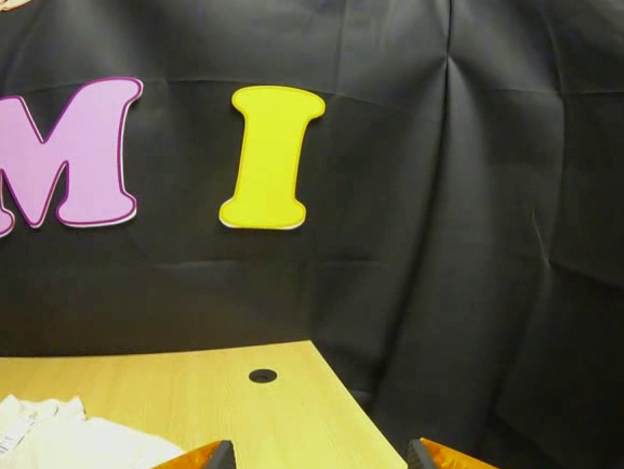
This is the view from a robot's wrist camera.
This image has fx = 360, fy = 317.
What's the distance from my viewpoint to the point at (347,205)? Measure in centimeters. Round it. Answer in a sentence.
The distance from the camera to the point at (347,205) is 72 cm.
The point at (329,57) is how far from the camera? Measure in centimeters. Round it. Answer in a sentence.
Measured from the camera, the point at (329,57) is 64 cm away.
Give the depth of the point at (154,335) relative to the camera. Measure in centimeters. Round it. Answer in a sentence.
The camera sees the point at (154,335) at a depth of 63 cm.
